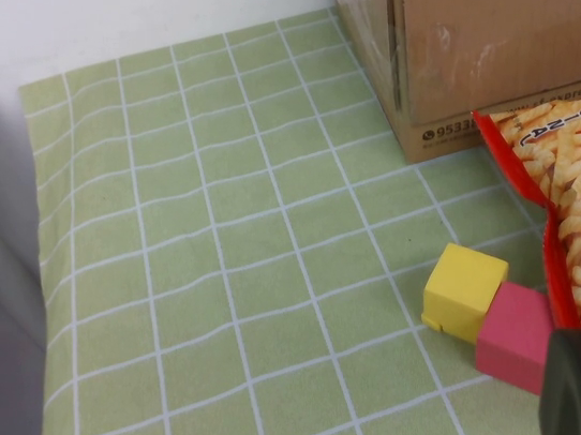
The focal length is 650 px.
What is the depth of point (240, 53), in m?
0.574
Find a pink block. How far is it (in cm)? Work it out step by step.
Position in the image: (515, 336)
Edges: (502, 381), (535, 291)
Size in pixels = √((535 - 502)² + (381 - 291)²) = 96 px
Physical size ≈ 5.0 cm
Depth = focal length · physical size / size in pixels = 650 · 5.0 / 96 = 33.9 cm
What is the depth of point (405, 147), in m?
0.455
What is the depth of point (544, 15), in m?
0.381
